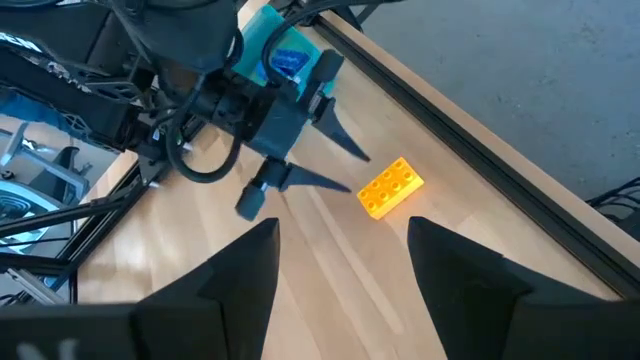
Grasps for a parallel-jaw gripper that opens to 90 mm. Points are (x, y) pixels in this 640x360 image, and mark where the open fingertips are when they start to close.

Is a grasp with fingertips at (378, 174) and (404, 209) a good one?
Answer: Yes

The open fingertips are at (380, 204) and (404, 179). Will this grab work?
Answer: No

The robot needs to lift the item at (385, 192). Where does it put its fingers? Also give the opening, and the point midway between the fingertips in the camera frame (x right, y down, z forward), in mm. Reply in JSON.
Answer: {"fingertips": [[366, 218], [419, 164]], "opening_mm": 82, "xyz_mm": [78, 13, 355]}

